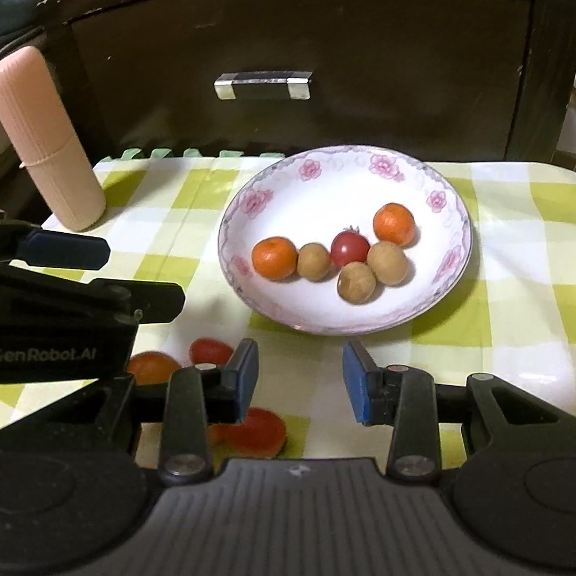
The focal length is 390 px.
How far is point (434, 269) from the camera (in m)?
0.260
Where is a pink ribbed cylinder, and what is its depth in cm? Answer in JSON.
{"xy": [44, 141], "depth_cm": 27.2}
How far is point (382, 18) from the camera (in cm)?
26.2
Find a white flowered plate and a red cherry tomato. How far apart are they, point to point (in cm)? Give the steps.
White flowered plate: at (448, 204), depth ≈ 28.1 cm
Red cherry tomato: at (349, 249), depth ≈ 26.7 cm
Offset across the image ≈ 8.6 cm
Depth offset = 28.1 − 26.7 = 1.4 cm
Straight-line distance = √(offset across the image² + depth offset²) = √(8.6² + 1.4²) = 8.7 cm
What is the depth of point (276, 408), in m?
0.229
